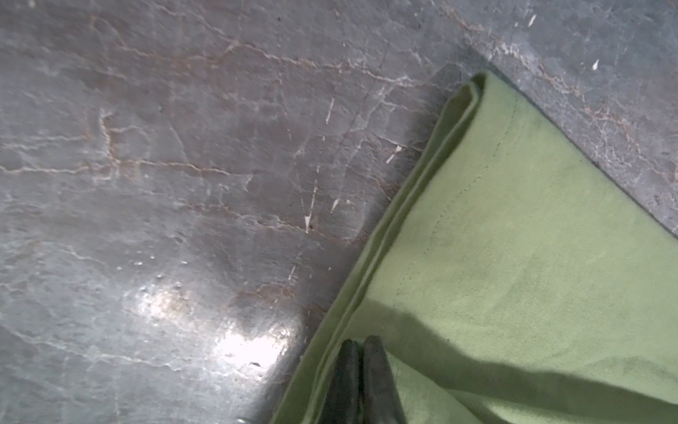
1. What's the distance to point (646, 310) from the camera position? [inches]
5.4
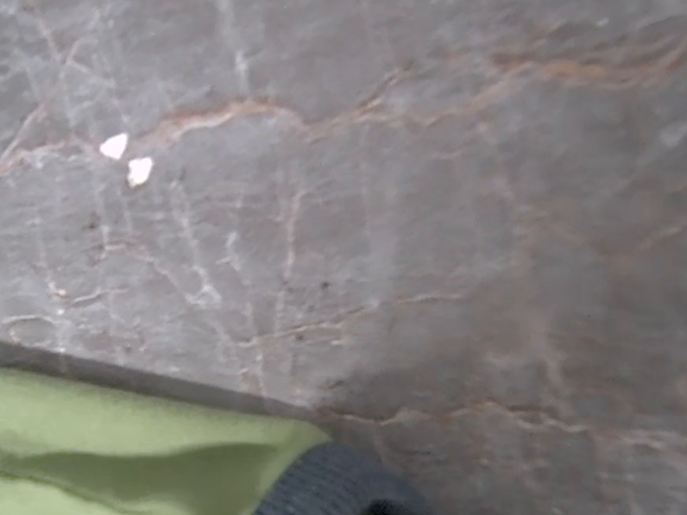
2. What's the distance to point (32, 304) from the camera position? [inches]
4.8
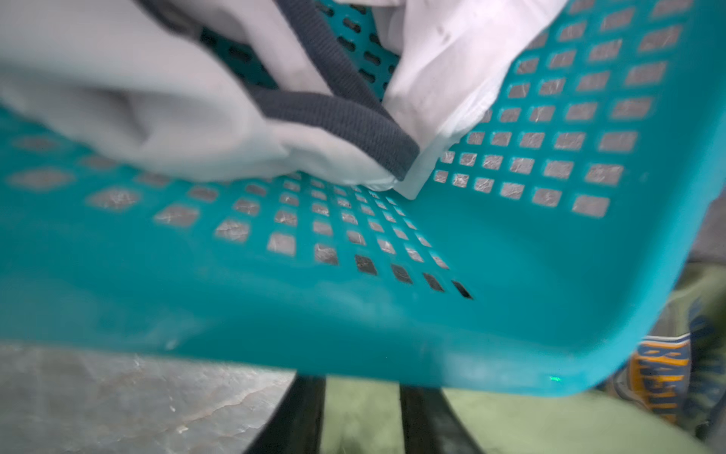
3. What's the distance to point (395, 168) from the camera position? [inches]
3.9
